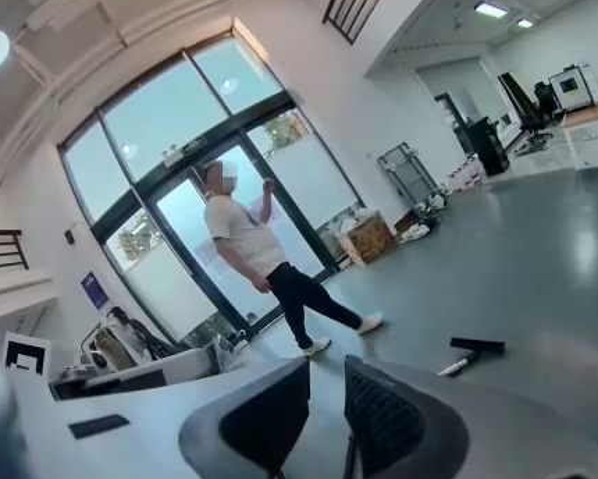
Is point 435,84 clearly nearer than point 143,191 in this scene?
No

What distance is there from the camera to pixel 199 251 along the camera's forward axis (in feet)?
9.037

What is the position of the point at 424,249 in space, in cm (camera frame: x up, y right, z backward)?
(-9.8, 131.4, -195.1)

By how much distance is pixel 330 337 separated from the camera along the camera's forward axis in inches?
66.85

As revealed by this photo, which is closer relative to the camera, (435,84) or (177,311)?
(177,311)

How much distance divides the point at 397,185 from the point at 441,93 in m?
2.859

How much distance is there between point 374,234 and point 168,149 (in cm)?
308.0

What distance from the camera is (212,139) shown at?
2.724 meters

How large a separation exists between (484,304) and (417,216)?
6.995ft

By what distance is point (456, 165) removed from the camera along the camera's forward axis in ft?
10.210

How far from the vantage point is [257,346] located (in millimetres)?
2448

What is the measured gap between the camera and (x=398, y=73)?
297.8cm

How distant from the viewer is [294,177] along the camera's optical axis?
118.66 inches

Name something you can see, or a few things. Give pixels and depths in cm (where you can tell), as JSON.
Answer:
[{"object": "glass doors", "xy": [185, 159]}, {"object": "nozzle", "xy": [479, 347], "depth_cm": 70.2}]

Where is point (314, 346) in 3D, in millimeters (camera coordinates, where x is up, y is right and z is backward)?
(-931, 124, -1698)

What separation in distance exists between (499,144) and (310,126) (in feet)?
11.709

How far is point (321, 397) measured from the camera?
3.733 ft
